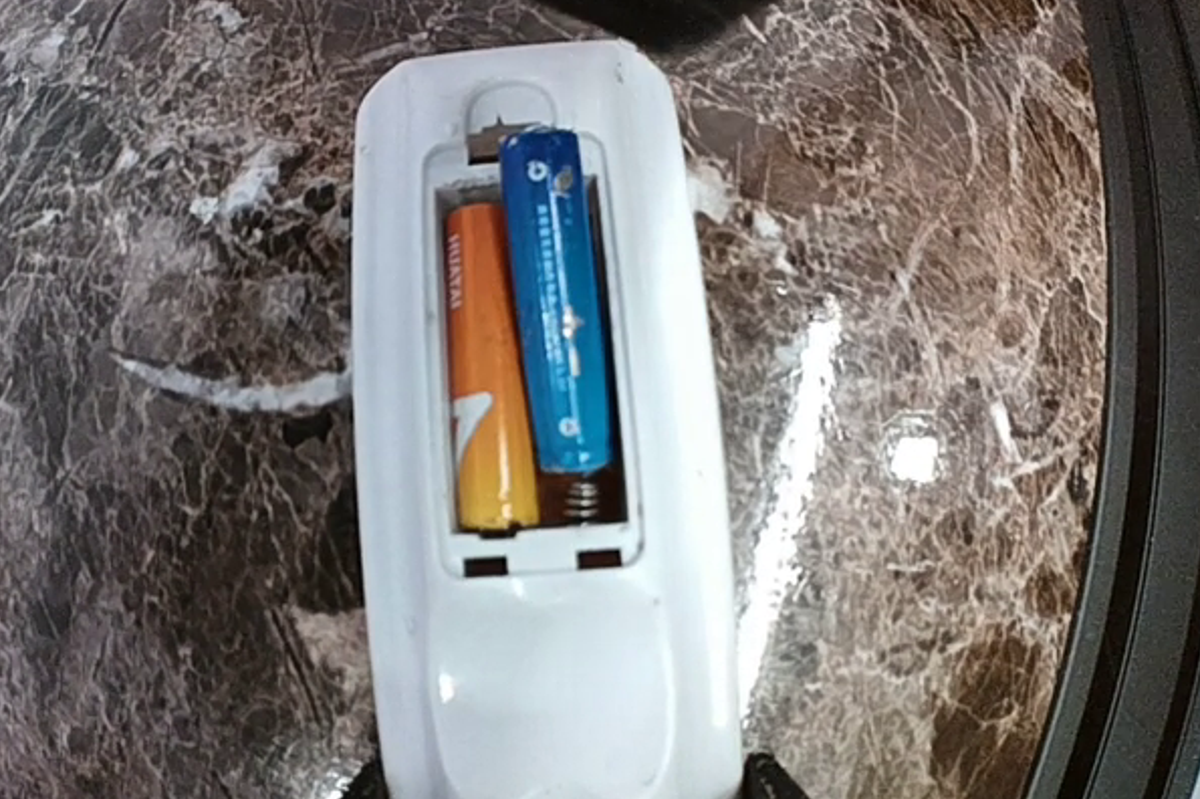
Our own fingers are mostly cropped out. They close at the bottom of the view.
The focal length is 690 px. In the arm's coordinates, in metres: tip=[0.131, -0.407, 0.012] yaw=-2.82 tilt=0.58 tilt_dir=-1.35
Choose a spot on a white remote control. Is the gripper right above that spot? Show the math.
White remote control: pixel (553, 687)
Spot straight below the gripper: (572, 793)
Error right in the image: about -0.004 m
Error up in the image: about 0.020 m
Image right, in the arm's axes = (cos(yaw), sin(yaw)) = (cos(-2.82), sin(-2.82)) = (-0.949, -0.316)
Image up, in the arm's axes = (-sin(yaw), cos(yaw)) = (0.316, -0.949)
Move = error right * image right + error up * image up = -0.004 * (-0.949, -0.316) + 0.020 * (0.316, -0.949) = (0.010, -0.018) m
Goal = tip + move = (0.131, -0.407) + (0.010, -0.018) = (0.141, -0.425) m
Distance to move = sqrt(0.010^2 + (-0.018)^2) = 0.021 m
Lined up (within 0.02 m)? 0.021 >= 0.02, so no
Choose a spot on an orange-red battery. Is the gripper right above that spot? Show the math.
Orange-red battery: pixel (491, 372)
Spot straight below the gripper: (572, 793)
Error right in the image: about -0.010 m
Error up in the image: about 0.058 m
Image right, in the arm's axes = (cos(yaw), sin(yaw)) = (cos(-2.82), sin(-2.82)) = (-0.949, -0.316)
Image up, in the arm's axes = (-sin(yaw), cos(yaw)) = (0.316, -0.949)
Move = error right * image right + error up * image up = -0.010 * (-0.949, -0.316) + 0.058 * (0.316, -0.949) = (0.028, -0.052) m
Goal = tip + move = (0.131, -0.407) + (0.028, -0.052) = (0.159, -0.459) m
Distance to move = sqrt(0.028^2 + (-0.052)^2) = 0.059 m
Lined up (within 0.02 m)? 0.059 >= 0.02, so no
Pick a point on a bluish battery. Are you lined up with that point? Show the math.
Bluish battery: pixel (553, 303)
Spot straight below the gripper: (572, 793)
Error right in the image: about -0.002 m
Error up in the image: about 0.066 m
Image right, in the arm's axes = (cos(yaw), sin(yaw)) = (cos(-2.82), sin(-2.82)) = (-0.949, -0.316)
Image up, in the arm's axes = (-sin(yaw), cos(yaw)) = (0.316, -0.949)
Move = error right * image right + error up * image up = -0.002 * (-0.949, -0.316) + 0.066 * (0.316, -0.949) = (0.023, -0.062) m
Goal = tip + move = (0.131, -0.407) + (0.023, -0.062) = (0.154, -0.469) m
Distance to move = sqrt(0.023^2 + (-0.062)^2) = 0.066 m
Lined up (within 0.02 m)? 0.066 >= 0.02, so no
